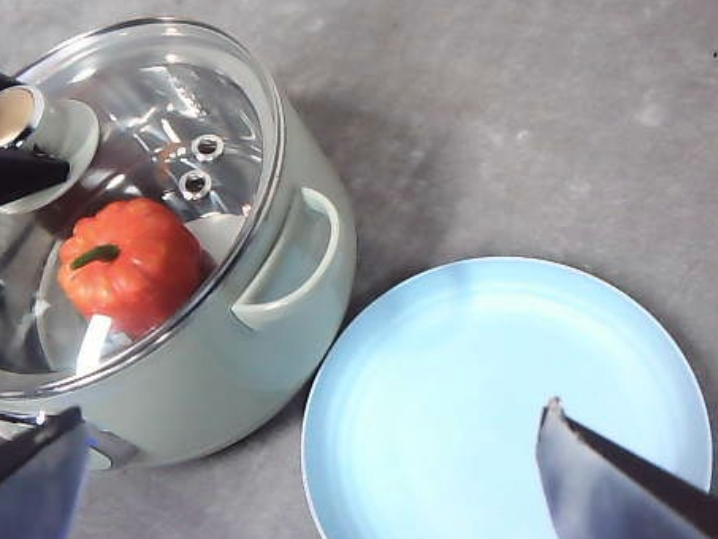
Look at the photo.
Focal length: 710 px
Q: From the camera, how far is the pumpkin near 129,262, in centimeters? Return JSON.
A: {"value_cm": 38.7}
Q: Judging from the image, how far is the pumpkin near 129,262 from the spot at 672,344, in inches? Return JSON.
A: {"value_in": 11.1}
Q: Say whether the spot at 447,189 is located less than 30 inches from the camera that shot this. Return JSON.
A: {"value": true}
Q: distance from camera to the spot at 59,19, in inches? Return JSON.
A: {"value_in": 28.5}
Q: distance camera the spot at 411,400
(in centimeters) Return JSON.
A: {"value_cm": 40.7}
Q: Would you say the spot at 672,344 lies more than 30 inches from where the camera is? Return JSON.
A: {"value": false}
